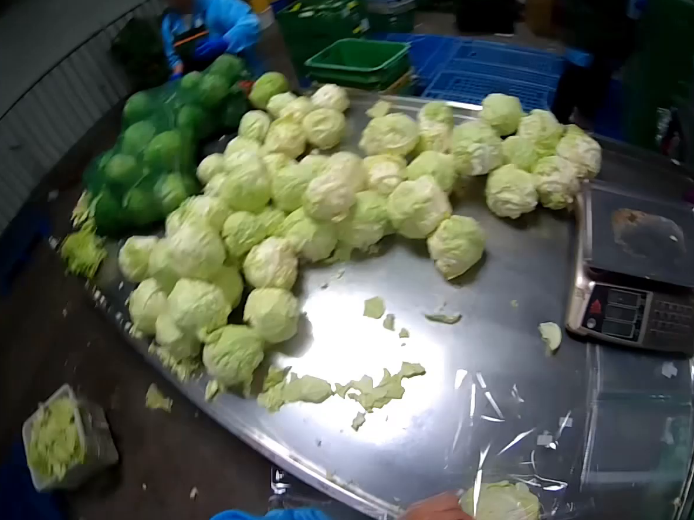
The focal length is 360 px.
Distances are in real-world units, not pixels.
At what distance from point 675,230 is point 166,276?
1.167 meters

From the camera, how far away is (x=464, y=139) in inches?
30.19

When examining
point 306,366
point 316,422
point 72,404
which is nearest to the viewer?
point 316,422

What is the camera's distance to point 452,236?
0.695 meters

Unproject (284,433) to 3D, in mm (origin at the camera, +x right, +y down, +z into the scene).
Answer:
(-127, 350, 660)

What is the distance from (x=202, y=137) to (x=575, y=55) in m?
1.945

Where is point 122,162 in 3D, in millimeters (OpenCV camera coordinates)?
(-798, -334, 1064)

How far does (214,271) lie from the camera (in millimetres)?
732

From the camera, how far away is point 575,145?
76.0 cm

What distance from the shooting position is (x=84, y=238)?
112.6cm

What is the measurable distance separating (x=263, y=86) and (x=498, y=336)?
1.232 metres

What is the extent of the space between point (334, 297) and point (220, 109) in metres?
0.984

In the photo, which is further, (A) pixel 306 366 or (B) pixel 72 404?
(B) pixel 72 404

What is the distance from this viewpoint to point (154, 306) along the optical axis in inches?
31.25

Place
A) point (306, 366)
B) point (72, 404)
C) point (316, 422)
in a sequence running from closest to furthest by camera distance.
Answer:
point (316, 422)
point (306, 366)
point (72, 404)

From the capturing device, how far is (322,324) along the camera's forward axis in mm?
796

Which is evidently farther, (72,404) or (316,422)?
(72,404)

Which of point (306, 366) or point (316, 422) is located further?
point (306, 366)

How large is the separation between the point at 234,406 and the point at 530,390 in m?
0.607

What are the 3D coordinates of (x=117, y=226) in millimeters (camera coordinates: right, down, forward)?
(-818, -108, 1096)

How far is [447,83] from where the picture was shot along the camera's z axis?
264.2 cm

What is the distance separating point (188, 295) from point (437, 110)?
2.806 feet

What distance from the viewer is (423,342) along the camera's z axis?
0.713 meters
